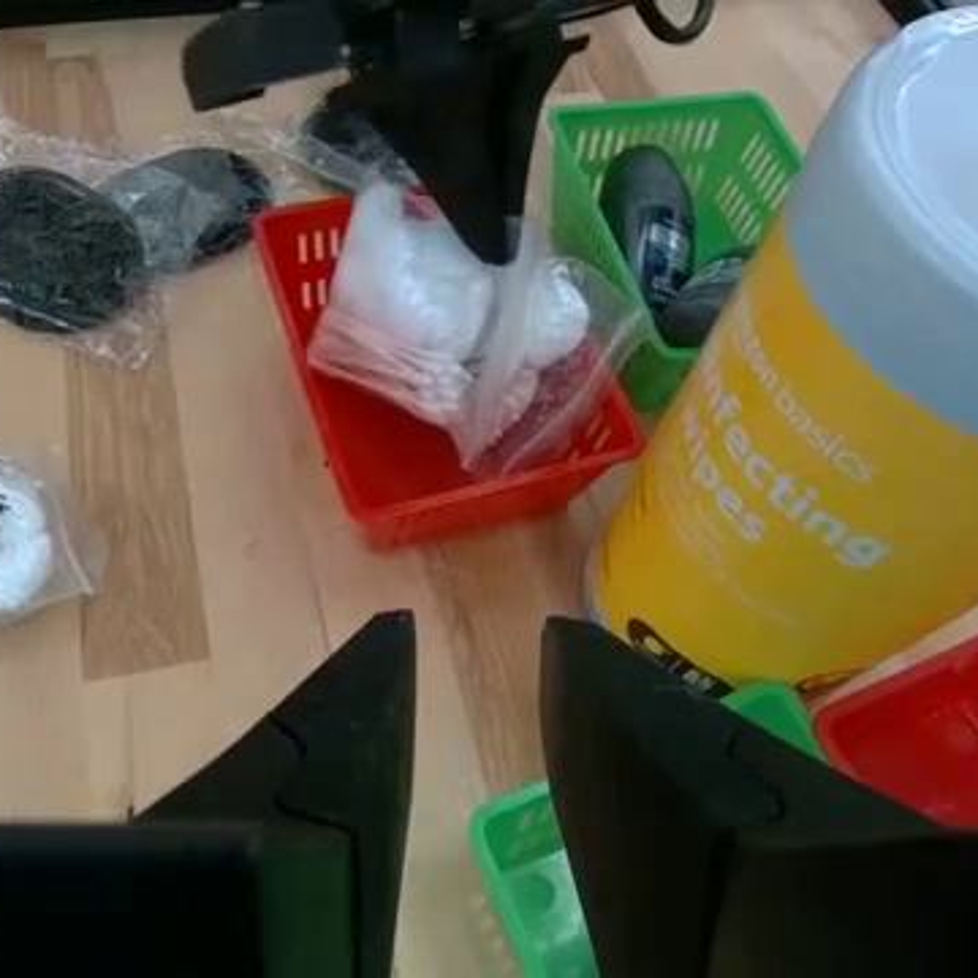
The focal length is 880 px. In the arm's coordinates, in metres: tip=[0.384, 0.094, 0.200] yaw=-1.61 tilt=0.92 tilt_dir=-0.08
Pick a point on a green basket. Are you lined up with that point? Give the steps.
Green basket: at (715, 131)
Going straight down, the gripper lands at: (391, 891)
Offset right in the picture ≈ 0.158 m
Offset up in the picture ≈ 0.342 m
Picture right, in the arm's axes = (cos(yaw), sin(yaw)) = (cos(-1.61), sin(-1.61)) = (-0.039, -0.999)
Picture up, in the arm's axes = (-sin(yaw), cos(yaw)) = (0.999, -0.039)
Move = offset right × picture right + offset up × picture up = 0.158 × (-0.039, -0.999) + 0.342 × (0.999, -0.039) = (0.335, -0.171) m
Goal = tip + move = (0.384, 0.094) + (0.335, -0.171) = (0.719, -0.077) m
Distance to move = √(0.335² + (-0.171)²) = 0.376 m
Lined up (within 0.02 m)? 0.376 ≥ 0.02, so no
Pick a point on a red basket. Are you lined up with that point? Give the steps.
Red basket: at (433, 514)
Going straight down, the gripper lands at: (391, 891)
Offset right in the picture ≈ 0.011 m
Offset up in the picture ≈ 0.119 m
Picture right, in the arm's axes = (cos(yaw), sin(yaw)) = (cos(-1.61), sin(-1.61)) = (-0.039, -0.999)
Picture up, in the arm's axes = (-sin(yaw), cos(yaw)) = (0.999, -0.039)
Move = offset right × picture right + offset up × picture up = 0.011 × (-0.039, -0.999) + 0.119 × (0.999, -0.039) = (0.118, -0.016) m
Goal = tip + move = (0.384, 0.094) + (0.118, -0.016) = (0.502, 0.078) m
Distance to move = √(0.118² + (-0.016)²) = 0.119 m
Lined up (within 0.02 m)? 0.119 ≥ 0.02, so no
